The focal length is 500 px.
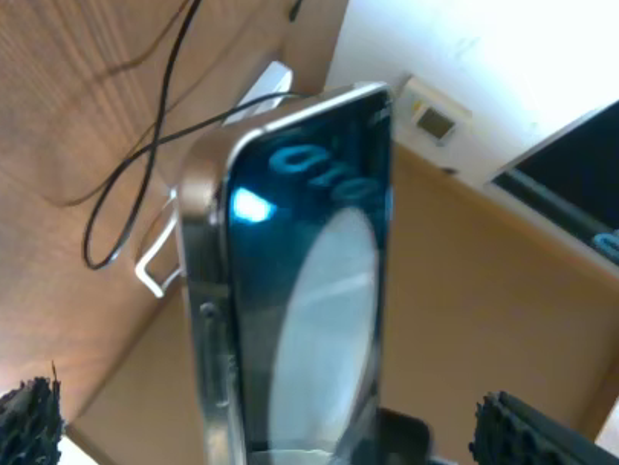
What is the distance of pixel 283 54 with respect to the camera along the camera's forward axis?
624mm

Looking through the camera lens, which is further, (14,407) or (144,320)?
(144,320)

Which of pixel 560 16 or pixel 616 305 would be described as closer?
pixel 560 16

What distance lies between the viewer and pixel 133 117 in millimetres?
371

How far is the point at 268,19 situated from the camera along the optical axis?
50.3 centimetres

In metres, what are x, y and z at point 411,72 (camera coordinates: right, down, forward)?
(0.167, -0.262, 0.830)

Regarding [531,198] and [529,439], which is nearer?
[529,439]

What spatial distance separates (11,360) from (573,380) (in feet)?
3.07

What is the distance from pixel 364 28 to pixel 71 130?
0.61 meters

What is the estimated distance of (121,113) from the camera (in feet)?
1.15

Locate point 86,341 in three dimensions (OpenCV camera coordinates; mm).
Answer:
(-284, 139, 611)

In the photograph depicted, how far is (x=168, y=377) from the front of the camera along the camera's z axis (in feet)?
2.94

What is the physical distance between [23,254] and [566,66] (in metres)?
0.64

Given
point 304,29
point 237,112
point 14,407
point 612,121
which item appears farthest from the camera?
point 612,121

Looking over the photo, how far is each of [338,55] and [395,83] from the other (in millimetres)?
117

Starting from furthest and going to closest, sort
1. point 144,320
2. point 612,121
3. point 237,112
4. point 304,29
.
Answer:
point 144,320 → point 612,121 → point 304,29 → point 237,112

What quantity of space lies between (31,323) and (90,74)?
0.26m

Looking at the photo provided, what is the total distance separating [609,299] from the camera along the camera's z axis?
1.00 meters

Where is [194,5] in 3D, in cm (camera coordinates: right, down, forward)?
(-8.1, -16.1, 34.8)

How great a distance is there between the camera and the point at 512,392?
0.93 m

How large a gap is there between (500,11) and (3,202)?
23.39 inches

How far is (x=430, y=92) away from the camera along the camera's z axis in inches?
33.02

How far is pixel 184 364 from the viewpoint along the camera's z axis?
902mm
